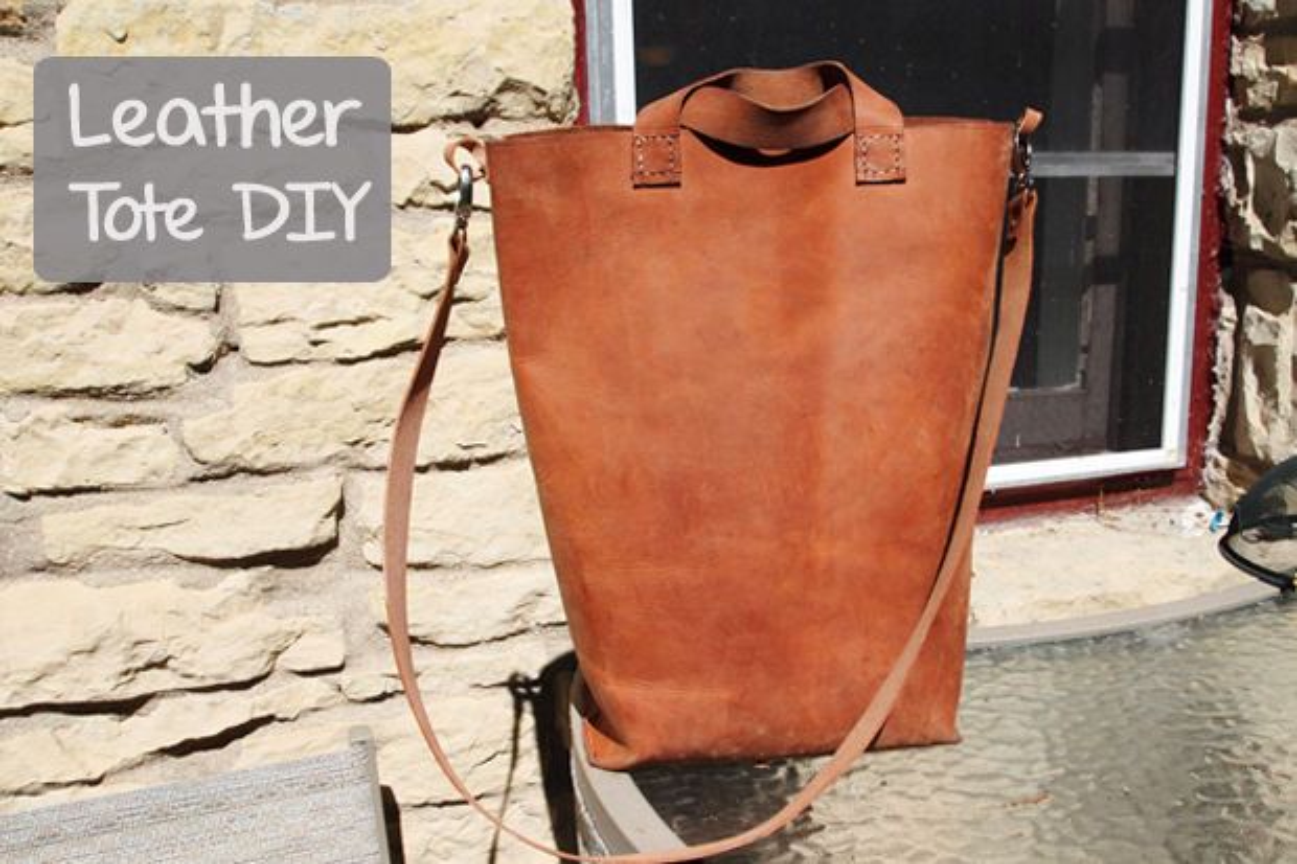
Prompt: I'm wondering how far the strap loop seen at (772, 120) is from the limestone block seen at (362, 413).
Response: 18.4 in.

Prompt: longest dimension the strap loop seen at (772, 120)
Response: 6.6 in.

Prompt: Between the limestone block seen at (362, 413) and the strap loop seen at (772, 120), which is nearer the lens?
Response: The strap loop.

